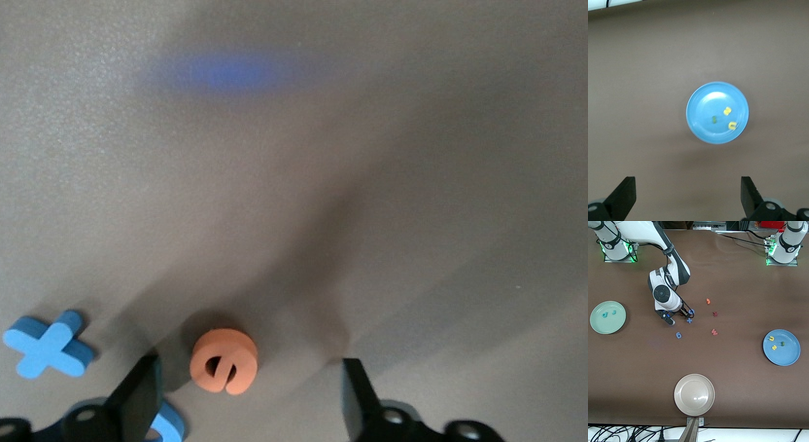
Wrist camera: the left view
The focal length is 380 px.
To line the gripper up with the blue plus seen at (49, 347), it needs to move 73mm left.
